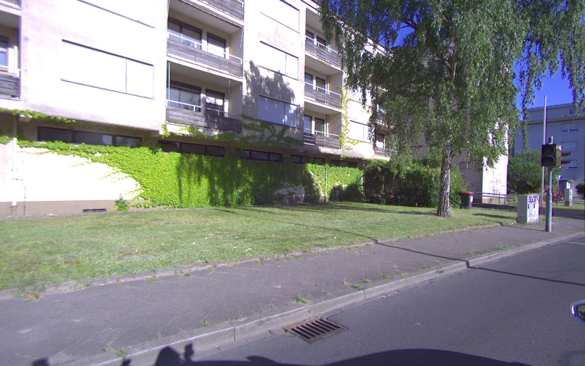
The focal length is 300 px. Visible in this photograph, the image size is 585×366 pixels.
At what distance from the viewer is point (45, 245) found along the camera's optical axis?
5560 mm

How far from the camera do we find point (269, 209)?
43.4 ft

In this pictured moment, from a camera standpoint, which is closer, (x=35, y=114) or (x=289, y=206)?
(x=35, y=114)

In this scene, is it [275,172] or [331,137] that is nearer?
[275,172]

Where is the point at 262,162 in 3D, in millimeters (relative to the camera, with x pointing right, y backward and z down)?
(-1941, -17988, -1326)

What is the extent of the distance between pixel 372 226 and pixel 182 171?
9.68m

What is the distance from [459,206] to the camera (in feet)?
57.1

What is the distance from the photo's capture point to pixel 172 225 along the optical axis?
8381 mm

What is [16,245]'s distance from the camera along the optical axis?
18.1 ft

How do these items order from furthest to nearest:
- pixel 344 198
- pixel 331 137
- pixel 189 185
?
pixel 344 198 > pixel 331 137 > pixel 189 185

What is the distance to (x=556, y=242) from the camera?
8.41 m

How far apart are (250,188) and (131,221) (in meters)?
8.60

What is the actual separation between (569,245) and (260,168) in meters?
13.8

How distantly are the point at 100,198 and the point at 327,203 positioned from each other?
1167 centimetres

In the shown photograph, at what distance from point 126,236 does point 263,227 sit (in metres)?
3.36

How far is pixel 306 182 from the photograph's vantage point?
20.7 meters

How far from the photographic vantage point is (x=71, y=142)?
1155cm

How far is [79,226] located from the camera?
318 inches

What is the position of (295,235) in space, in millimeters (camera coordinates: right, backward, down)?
(14, -7337, 1188)

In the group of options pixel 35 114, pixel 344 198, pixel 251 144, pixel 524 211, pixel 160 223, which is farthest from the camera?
pixel 344 198

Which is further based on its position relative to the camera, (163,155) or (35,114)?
(163,155)

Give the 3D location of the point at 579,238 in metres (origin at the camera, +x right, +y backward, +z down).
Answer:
(8.83, -9.31, 1.58)

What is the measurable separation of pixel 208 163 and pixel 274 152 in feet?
15.9
